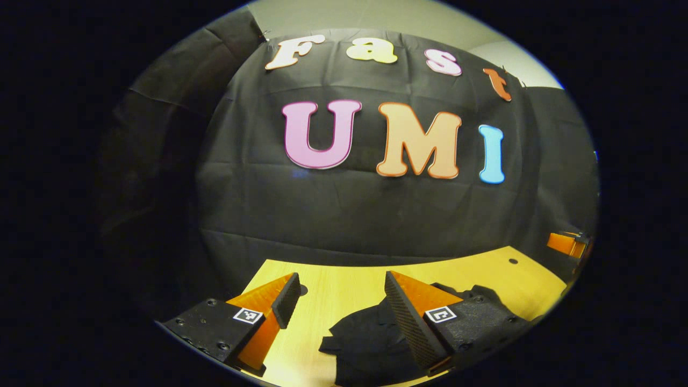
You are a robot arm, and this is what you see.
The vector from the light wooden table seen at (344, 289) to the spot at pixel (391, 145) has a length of 501 millimeters.
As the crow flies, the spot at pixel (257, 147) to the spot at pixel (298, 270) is 524 millimeters.
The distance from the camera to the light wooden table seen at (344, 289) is 359 millimeters.
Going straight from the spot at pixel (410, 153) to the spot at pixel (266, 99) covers 624 millimeters.
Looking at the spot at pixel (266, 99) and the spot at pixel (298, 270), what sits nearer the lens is the spot at pixel (298, 270).
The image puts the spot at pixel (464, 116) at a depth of 468 millimeters.
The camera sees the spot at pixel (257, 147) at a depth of 580 millimeters.
